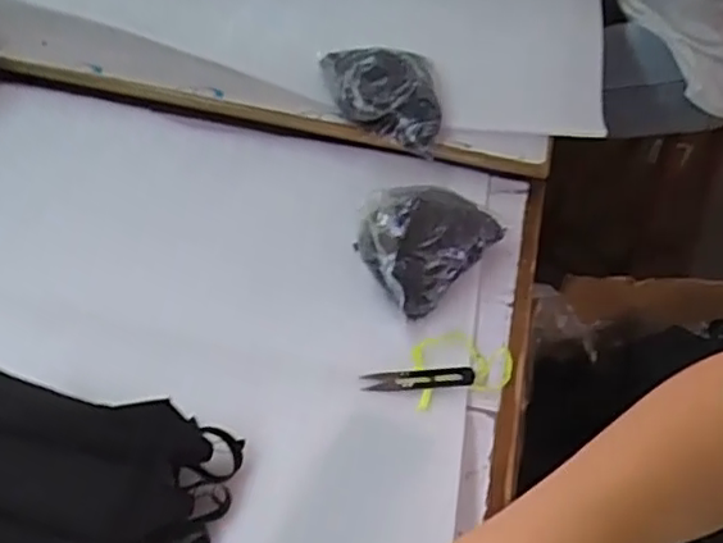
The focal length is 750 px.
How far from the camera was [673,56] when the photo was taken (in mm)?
1178

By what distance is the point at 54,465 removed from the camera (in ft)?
1.718

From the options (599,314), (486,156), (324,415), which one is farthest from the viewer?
(599,314)

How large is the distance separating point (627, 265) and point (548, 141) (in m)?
1.634

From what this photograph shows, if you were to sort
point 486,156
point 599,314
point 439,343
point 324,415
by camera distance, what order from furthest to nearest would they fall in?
1. point 599,314
2. point 486,156
3. point 439,343
4. point 324,415

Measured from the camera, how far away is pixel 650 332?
3.514ft

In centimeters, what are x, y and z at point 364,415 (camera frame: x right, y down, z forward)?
(0.3, 12.5, 64.7)

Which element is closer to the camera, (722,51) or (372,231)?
(372,231)

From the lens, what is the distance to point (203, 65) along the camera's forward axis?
2.825ft

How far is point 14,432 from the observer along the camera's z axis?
1.748 feet

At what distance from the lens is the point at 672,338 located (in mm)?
1076

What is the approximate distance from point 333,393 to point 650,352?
61.8cm

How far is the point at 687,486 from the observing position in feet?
1.161

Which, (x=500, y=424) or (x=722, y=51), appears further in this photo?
(x=722, y=51)

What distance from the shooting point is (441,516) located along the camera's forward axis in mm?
600

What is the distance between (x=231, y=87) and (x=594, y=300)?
57.3 centimetres

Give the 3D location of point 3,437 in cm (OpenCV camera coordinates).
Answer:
(-25.4, 11.8, 53.0)

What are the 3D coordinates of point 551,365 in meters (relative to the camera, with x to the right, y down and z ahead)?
(0.278, 0.138, 1.090)

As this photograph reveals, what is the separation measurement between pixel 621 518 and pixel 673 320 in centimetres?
80.5

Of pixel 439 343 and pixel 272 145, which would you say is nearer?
pixel 439 343

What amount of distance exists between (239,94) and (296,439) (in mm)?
444

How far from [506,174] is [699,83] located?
1.693ft

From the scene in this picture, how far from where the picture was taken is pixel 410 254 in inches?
28.33
